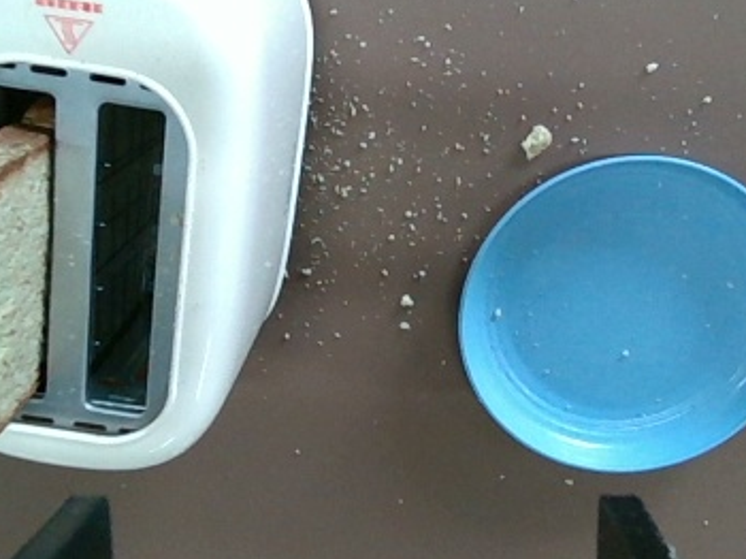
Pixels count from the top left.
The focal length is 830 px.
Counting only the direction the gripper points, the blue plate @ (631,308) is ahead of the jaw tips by 32 cm.
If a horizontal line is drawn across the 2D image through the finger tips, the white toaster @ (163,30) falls above it.
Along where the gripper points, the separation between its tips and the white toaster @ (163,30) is 14 cm.
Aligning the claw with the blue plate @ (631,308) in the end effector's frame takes 14 cm to the right and 3 cm down.
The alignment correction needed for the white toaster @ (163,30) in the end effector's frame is 8 cm to the left and 11 cm up.
